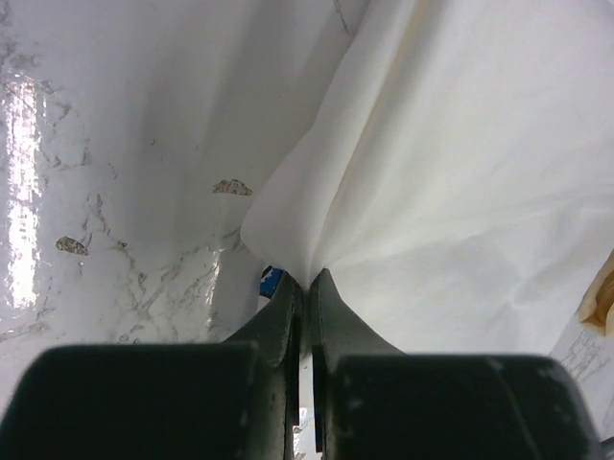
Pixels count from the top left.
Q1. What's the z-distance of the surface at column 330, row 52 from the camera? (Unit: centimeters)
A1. 15.2

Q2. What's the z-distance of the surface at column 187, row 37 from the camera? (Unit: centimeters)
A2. 12.7

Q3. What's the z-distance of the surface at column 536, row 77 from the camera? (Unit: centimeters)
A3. 20.1

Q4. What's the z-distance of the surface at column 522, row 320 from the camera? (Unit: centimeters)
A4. 29.1

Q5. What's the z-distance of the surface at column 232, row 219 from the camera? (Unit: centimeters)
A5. 15.9

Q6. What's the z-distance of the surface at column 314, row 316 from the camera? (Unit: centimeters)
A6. 9.7

